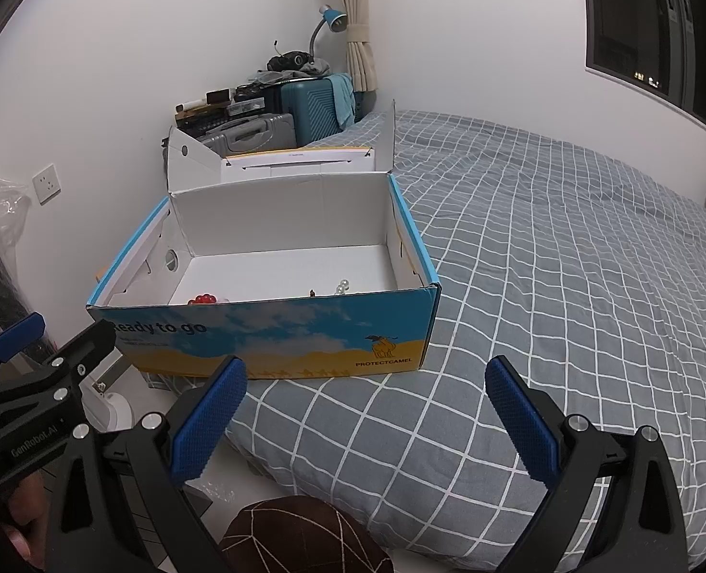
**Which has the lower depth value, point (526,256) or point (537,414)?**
point (537,414)

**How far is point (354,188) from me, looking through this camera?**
around 39.0 cm

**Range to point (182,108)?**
around 71.3 cm

